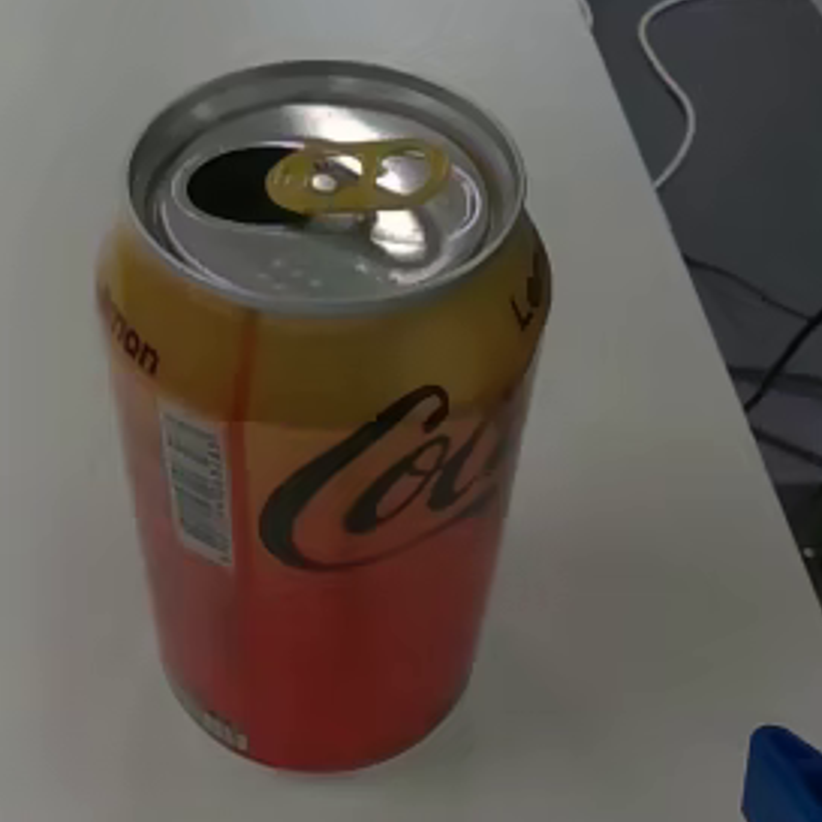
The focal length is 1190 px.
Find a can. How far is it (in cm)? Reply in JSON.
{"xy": [320, 344], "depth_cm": 15.0}
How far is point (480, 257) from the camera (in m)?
0.15
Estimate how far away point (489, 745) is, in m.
0.24
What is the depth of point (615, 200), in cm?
36.6
